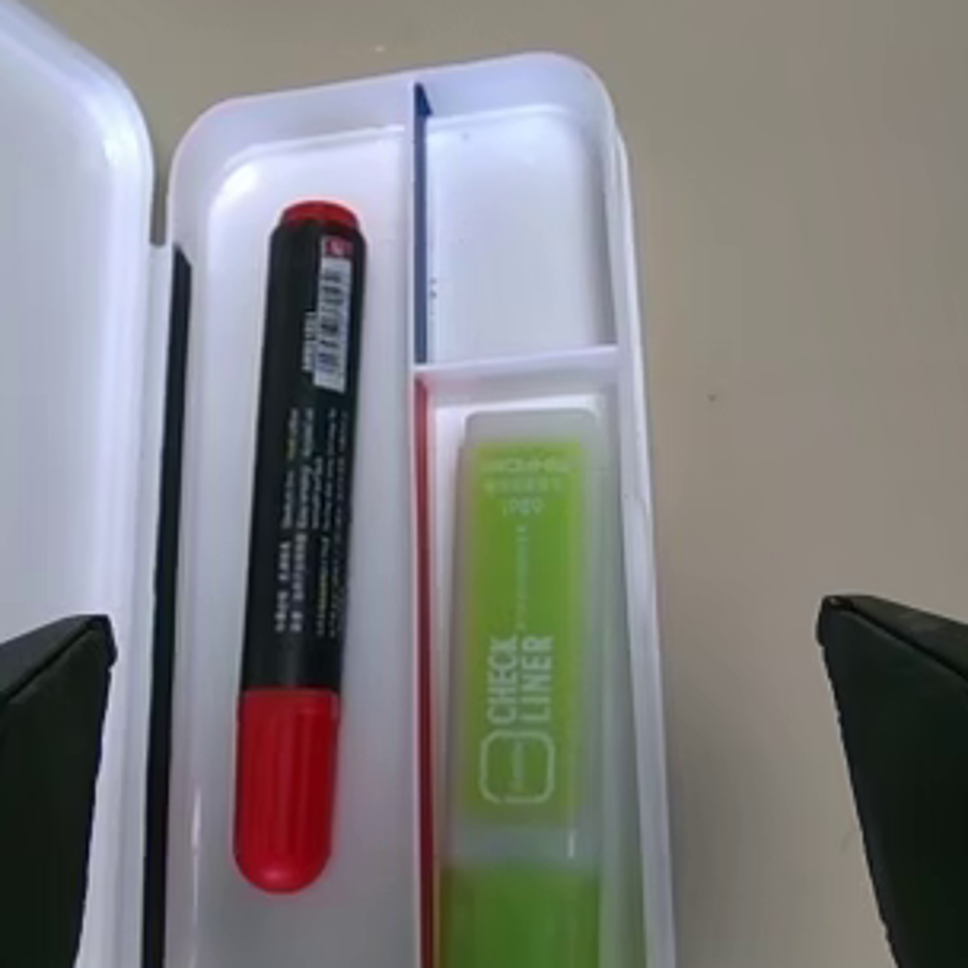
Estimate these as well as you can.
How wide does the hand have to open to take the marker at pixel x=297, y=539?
1.7 cm
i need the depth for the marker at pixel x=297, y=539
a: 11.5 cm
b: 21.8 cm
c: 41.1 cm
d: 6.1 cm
b: 21.8 cm
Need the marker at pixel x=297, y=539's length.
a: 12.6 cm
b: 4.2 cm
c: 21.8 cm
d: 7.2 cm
a: 12.6 cm
